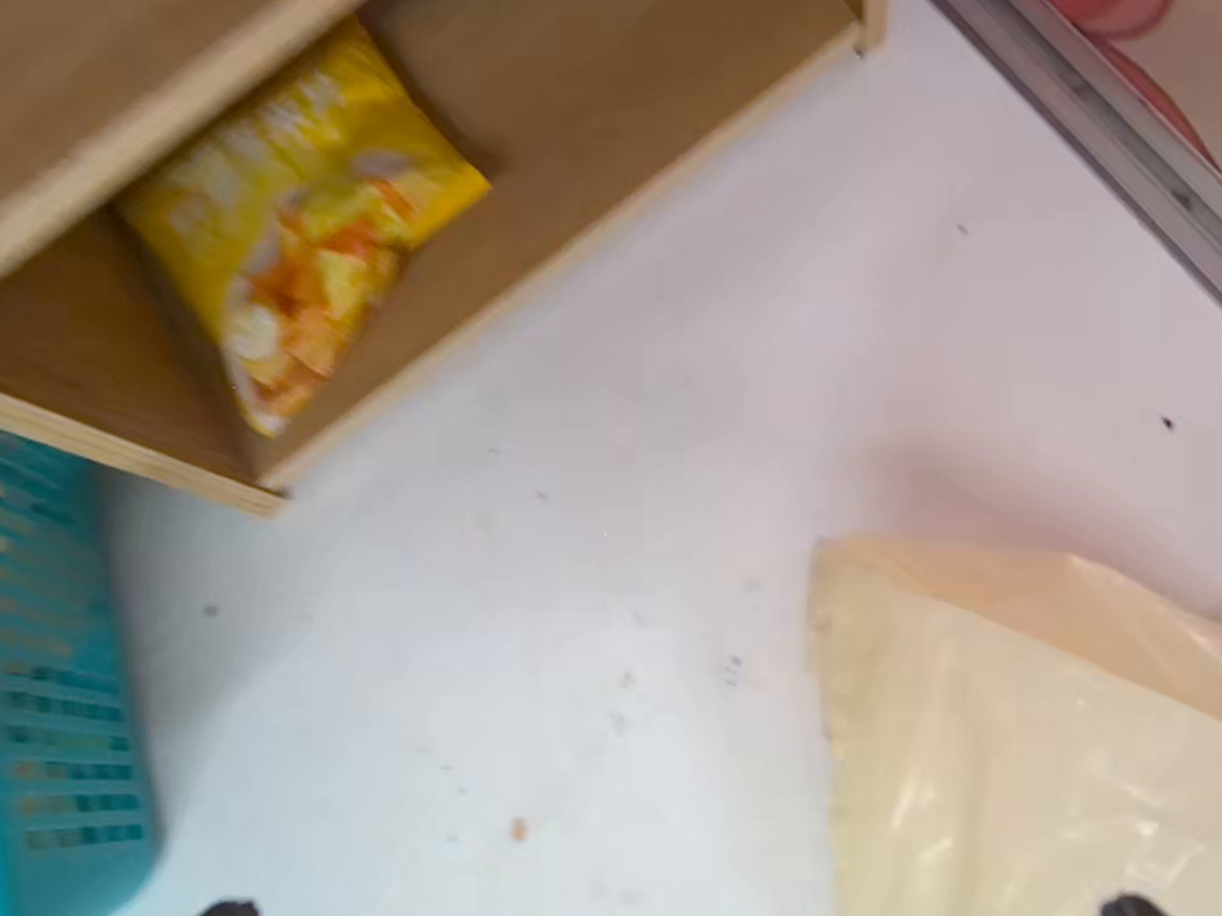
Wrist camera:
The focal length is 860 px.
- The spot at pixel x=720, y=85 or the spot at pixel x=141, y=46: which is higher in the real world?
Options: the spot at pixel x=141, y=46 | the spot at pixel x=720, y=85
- the spot at pixel x=141, y=46
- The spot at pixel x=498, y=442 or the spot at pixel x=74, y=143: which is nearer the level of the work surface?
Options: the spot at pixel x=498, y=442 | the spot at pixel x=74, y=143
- the spot at pixel x=498, y=442
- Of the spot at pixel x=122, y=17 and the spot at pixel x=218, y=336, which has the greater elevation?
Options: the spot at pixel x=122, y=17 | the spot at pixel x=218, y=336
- the spot at pixel x=122, y=17
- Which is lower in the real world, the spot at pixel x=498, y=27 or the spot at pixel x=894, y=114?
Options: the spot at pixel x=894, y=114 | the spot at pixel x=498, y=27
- the spot at pixel x=894, y=114
